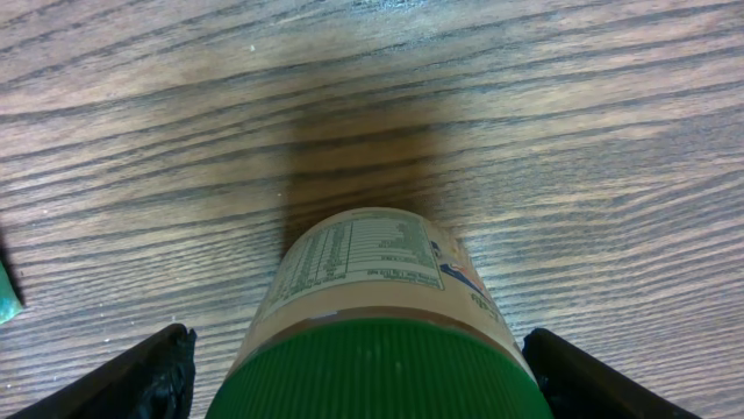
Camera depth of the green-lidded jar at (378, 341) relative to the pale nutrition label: closer.
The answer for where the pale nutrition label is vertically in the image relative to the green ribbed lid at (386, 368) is up.
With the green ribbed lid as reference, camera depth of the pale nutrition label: farther.
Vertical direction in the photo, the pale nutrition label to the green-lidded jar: down.
